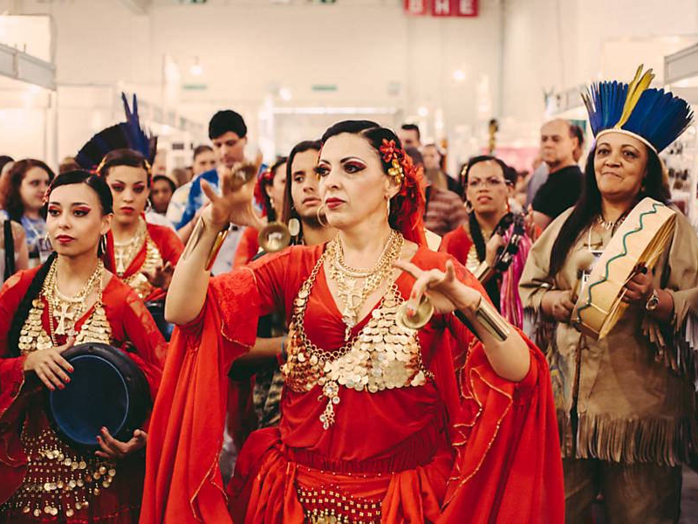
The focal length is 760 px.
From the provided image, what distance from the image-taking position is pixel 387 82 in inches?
765

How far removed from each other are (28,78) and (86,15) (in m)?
14.0

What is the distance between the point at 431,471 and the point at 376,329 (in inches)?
15.1

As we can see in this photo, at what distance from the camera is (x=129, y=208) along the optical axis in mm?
3634

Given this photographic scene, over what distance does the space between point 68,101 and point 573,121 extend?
18.1 feet

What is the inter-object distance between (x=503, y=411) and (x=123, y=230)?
2.47 m

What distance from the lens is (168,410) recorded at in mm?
1925

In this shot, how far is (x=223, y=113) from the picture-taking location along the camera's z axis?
4.64 metres

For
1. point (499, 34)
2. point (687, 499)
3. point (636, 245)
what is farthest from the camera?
point (499, 34)

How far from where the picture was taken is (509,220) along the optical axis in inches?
138

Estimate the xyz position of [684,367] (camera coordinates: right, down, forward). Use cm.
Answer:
(116, 36, 260)

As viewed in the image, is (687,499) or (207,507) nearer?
(207,507)

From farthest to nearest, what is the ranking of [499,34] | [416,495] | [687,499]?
[499,34]
[687,499]
[416,495]

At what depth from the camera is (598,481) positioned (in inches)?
108

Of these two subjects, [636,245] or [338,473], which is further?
[636,245]

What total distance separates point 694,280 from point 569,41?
34.9ft

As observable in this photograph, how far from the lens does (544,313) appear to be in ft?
9.32

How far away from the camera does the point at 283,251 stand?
208 centimetres

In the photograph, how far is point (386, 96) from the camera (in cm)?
1953

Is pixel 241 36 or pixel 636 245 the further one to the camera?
pixel 241 36

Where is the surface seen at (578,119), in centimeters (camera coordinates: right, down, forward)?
(279, -173, 914)

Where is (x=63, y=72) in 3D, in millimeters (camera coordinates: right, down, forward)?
(-6694, -4428, 18006)

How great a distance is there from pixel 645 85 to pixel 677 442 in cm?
124
